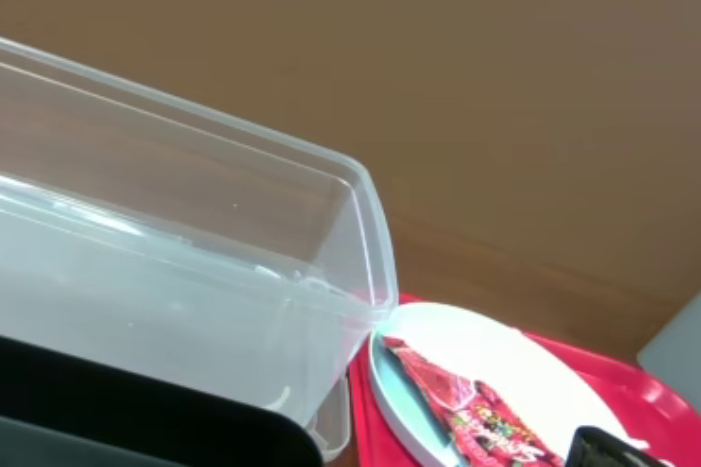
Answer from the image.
[request] If the robot kept only the left half of the image, would the red wrapper at (516,466) still be visible?
[reply] no
[request] If this picture were projected onto a screen, which side would the red wrapper at (516,466) be on for the audience in front: right or left?
[reply] right
